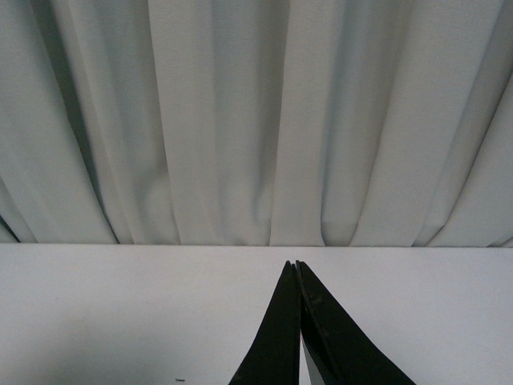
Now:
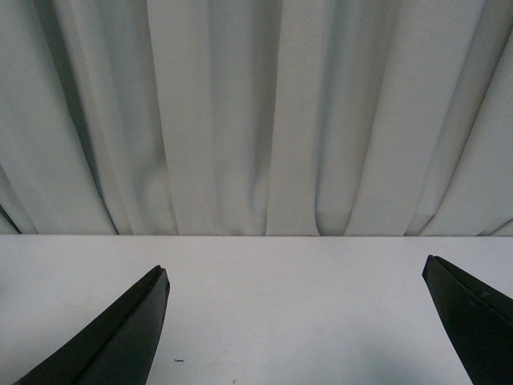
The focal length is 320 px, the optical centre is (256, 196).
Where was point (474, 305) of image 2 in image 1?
on the gripper
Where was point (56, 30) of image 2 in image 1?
[55, 37]
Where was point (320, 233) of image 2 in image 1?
[325, 244]
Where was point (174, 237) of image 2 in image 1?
[176, 247]
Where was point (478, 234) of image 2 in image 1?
[488, 245]
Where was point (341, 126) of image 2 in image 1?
[349, 134]
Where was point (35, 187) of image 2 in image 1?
[34, 196]
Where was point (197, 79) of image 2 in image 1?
[200, 87]
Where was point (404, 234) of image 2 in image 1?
[412, 245]
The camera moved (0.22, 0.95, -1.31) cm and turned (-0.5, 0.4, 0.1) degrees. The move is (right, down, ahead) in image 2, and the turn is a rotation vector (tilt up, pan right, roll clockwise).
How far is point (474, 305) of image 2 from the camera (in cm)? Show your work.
Same point in image 1: it moves with the camera, so can't triangulate
Estimated depth ~ 7.9 cm
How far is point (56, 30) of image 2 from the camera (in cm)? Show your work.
Same point in image 1: (55, 37)
Lens distortion: small
Without the rotation = (55, 37) rotated by (0.5, -0.4, -0.1) degrees = (51, 33)
Shift in x = 51 - 56 = -5 px, too small to triangulate
Estimated depth ~ 37.2 cm
